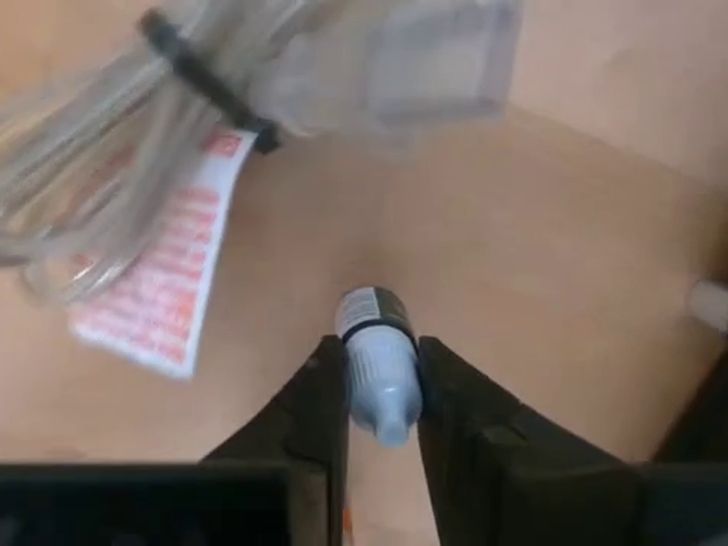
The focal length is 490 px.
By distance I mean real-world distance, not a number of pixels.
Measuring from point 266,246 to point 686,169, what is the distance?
0.378 ft

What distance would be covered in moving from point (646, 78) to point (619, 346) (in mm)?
77

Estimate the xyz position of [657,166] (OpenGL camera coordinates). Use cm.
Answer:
(7.8, 2.9, -13.3)

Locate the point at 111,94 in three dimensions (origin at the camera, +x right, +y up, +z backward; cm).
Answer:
(-4.7, 3.3, -8.9)

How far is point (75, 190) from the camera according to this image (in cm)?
9.2

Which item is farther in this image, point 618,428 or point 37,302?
point 618,428

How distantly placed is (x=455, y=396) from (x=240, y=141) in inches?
2.63

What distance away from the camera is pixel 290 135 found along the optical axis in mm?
122

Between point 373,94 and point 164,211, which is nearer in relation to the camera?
point 373,94

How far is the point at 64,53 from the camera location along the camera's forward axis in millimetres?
111

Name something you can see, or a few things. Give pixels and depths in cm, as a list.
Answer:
- red-printed tag (184, 261): 10.0 cm
- tiny pale blue-grey bottle (378, 378): 7.5 cm

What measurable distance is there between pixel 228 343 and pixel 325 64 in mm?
87

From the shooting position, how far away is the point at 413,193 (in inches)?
5.12

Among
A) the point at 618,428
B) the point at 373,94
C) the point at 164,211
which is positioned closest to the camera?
the point at 373,94

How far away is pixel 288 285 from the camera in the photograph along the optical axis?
136mm

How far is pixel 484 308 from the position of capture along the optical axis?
0.143 metres

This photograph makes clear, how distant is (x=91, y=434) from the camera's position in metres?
0.147

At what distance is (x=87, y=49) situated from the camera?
111 millimetres
